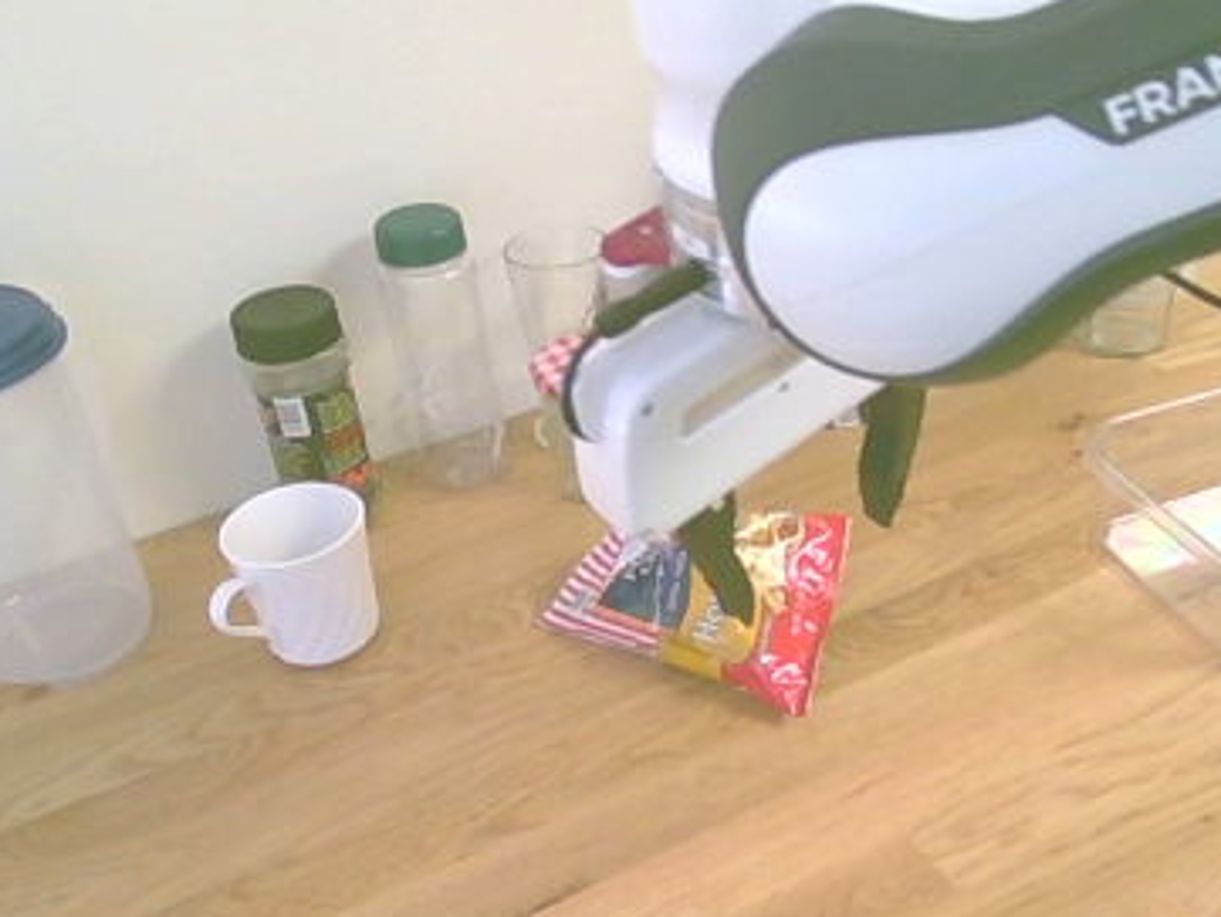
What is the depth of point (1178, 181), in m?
0.282
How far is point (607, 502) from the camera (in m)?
0.507
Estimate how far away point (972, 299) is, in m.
0.314
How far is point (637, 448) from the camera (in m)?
0.479
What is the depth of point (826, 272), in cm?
32.3
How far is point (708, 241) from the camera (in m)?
0.458
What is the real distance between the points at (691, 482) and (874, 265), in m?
0.203
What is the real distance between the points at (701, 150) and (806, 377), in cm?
11.3
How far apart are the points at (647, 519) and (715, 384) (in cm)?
5.7
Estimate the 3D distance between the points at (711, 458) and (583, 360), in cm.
7.2
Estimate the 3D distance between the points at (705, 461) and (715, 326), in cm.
5.6
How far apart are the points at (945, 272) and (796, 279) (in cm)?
3.8
